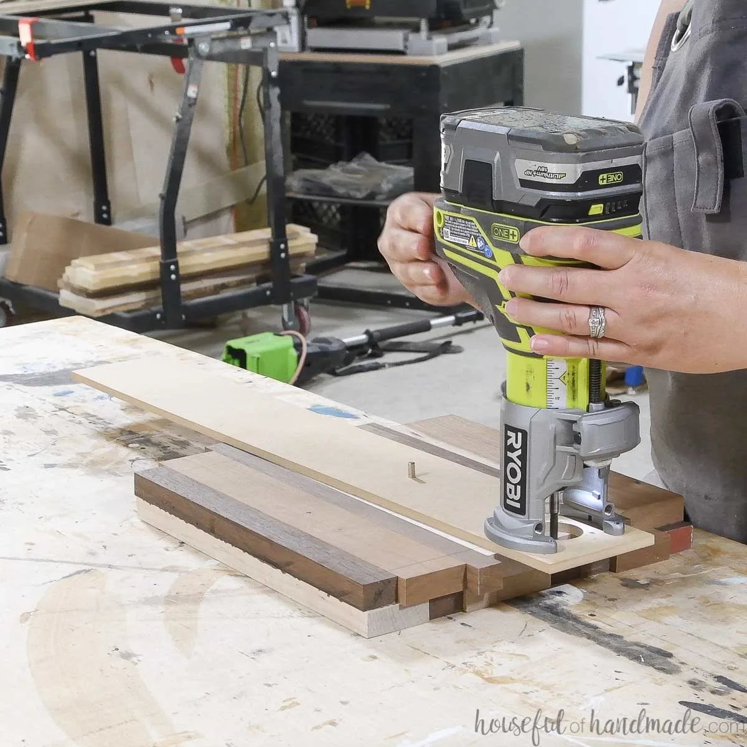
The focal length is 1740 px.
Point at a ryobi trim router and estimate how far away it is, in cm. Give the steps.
Position in the image: (485, 242)
Opposite edges: (520, 108), (556, 549)
Size in the image = √((556 − 520)² + (549 − 108)²) = 442 px
Actual size ≈ 25.4 cm
Distance from the camera = focal length × actual size ÷ size in the image = 1740 × 25.4 ÷ 442 = 100.0 cm
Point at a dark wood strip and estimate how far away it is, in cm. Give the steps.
Position in the image: (463, 556)
Opposite edges: (214, 444), (501, 585)
Size in the image = √((501 − 214)² + (585 − 444)²) = 320 px
Actual size ≈ 19.9 cm
Distance from the camera = focal length × actual size ÷ size in the image = 1740 × 19.9 ÷ 320 = 108.2 cm
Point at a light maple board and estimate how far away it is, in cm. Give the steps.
Position in the image: (337, 455)
Opposite edges: (73, 374), (647, 544)
Size in the image = √((647 − 73)² + (544 − 374)²) = 599 px
Actual size ≈ 41.6 cm
Distance from the camera = focal length × actual size ÷ size in the image = 1740 × 41.6 ÷ 599 = 120.8 cm
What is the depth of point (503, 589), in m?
1.041
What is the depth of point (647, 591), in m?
1.058
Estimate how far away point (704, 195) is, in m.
1.175
